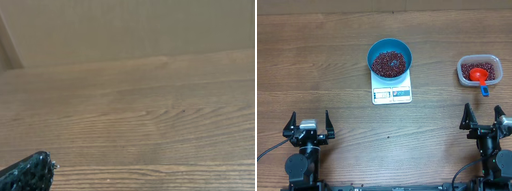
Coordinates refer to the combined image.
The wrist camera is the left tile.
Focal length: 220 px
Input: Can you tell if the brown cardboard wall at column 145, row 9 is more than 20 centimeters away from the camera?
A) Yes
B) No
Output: A
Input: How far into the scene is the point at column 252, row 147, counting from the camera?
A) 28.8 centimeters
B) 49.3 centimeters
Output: A
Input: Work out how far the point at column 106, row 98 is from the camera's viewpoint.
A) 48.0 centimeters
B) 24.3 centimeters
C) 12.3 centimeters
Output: A
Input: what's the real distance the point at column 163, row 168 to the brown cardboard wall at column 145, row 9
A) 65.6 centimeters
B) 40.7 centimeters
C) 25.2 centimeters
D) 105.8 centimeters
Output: B
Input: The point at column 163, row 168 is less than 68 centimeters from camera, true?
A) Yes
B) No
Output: A
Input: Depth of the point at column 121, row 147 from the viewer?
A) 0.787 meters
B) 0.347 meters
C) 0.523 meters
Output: B
